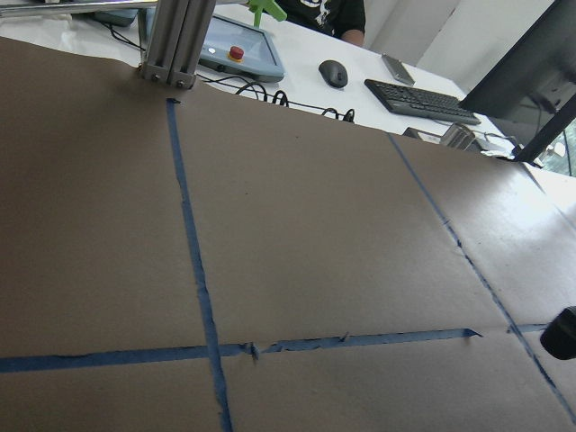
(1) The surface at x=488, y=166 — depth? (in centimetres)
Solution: Close to 86.8 cm.
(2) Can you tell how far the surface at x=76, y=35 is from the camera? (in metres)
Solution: Roughly 0.729 m from the viewpoint.
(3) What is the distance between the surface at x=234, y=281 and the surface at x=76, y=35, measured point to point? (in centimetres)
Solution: They're about 60.0 cm apart.
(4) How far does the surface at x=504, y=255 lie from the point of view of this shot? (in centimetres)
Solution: Around 64.4 cm.
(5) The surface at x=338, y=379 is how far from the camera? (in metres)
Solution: 0.365 m or so.
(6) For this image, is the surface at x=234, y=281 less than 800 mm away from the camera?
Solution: Yes
